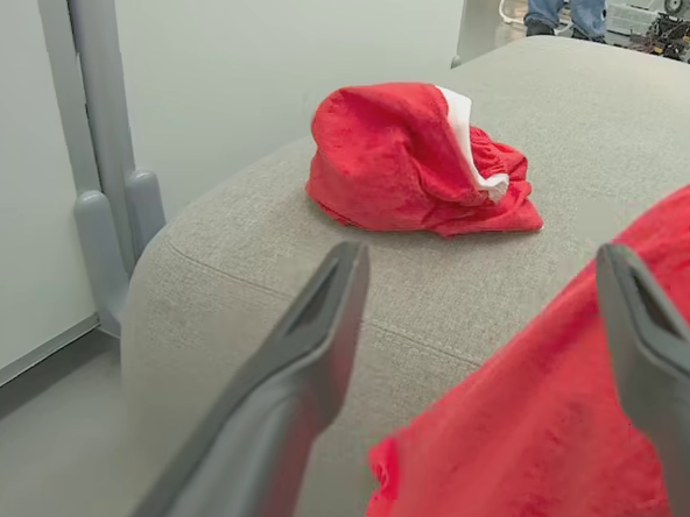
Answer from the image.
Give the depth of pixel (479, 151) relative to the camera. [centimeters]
around 38.7 cm

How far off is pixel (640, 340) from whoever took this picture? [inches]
around 3.0 in

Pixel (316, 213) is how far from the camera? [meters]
around 0.441 m

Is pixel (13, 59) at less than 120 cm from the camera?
yep

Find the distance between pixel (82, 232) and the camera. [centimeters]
around 70.4 cm

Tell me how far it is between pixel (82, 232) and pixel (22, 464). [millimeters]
around 253 mm

